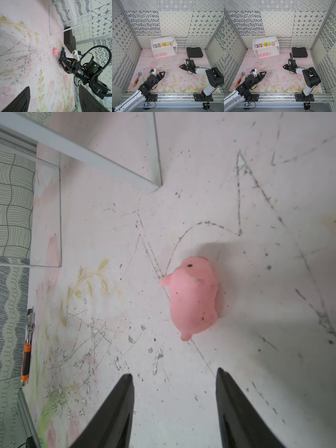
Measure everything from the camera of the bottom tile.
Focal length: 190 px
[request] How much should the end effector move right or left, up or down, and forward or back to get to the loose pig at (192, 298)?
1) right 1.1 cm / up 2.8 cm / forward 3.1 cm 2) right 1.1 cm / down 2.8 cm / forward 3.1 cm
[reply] 1
